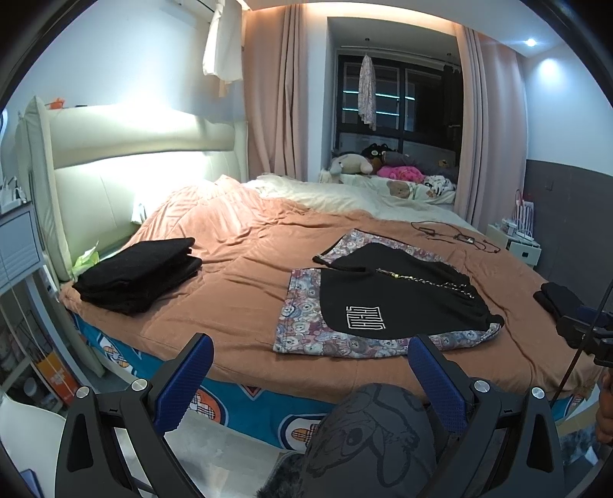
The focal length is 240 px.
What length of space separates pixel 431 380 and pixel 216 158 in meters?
1.744

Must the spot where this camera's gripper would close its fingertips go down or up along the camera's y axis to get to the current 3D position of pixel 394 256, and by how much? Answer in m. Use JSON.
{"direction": "up", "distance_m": 0.067}

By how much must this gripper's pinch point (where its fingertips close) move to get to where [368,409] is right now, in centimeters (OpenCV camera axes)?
(6.9, 12.8, 9.7)

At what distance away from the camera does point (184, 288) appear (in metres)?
0.537

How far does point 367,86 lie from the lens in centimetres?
160.5

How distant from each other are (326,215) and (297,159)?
84.6 centimetres

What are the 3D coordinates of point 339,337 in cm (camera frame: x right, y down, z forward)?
(5.6, 12.4, 39.8)

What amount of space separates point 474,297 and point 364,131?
2.473 m

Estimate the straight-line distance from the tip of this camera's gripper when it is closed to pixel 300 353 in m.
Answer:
0.260

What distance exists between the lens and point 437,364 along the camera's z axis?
7.8 cm

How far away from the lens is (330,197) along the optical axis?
1.277 meters

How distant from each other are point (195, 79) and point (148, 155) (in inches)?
25.54

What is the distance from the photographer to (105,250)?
704 mm

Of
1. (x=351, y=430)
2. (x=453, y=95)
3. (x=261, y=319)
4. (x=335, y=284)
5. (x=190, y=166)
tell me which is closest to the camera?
(x=351, y=430)

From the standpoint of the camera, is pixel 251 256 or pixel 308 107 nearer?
pixel 251 256

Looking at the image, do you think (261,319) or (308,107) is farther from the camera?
(308,107)

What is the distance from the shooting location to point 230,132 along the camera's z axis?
1.553m

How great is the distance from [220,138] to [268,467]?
6.061 feet

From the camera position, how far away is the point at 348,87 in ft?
7.029

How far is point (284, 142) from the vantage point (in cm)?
170.9

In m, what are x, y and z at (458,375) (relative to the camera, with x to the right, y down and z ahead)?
(0.057, 0.041, 0.069)

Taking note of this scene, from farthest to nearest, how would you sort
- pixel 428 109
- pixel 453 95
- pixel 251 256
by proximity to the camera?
pixel 428 109, pixel 453 95, pixel 251 256

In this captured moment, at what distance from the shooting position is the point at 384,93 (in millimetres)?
2094

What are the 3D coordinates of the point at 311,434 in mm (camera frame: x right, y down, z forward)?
(9, 347, 402)

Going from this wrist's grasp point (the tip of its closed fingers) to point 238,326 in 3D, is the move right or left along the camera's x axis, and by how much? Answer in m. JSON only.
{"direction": "left", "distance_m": 0.131}

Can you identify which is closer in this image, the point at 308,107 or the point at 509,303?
the point at 509,303

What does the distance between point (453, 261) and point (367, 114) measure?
65.92 inches
